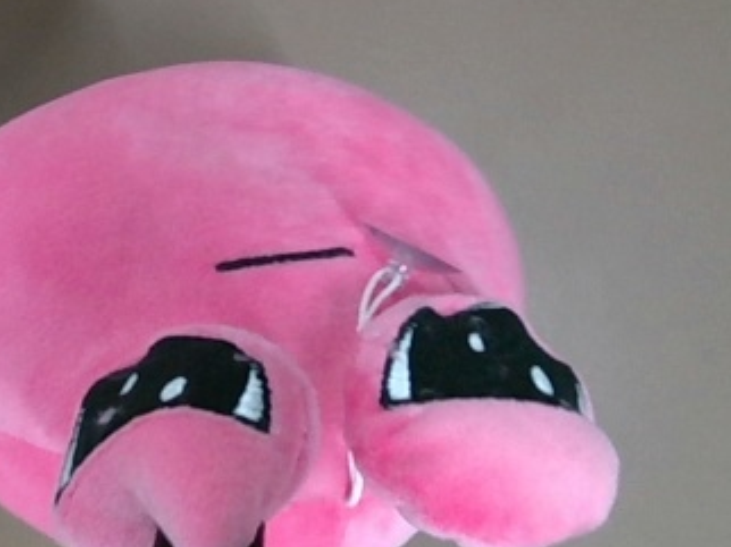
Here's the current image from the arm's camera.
Question: The spot at <713, 241> nearer to the lens than the spot at <273, 98>? Write 1 for yes and 0 for no.
Answer: 0

Question: Which has the lower depth value, the spot at <116, 298> or the spot at <530, 520>?
Answer: The spot at <530, 520>.

Question: Give me the depth of the spot at <375, 73>.
Answer: 47.9 centimetres.

Question: Estimate how far from the lens the spot at <128, 321> is.
Answer: 21.5 centimetres.

